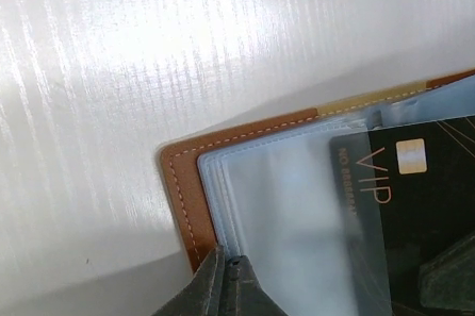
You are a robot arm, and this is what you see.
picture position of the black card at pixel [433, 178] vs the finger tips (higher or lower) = higher
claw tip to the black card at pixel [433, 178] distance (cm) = 7.4
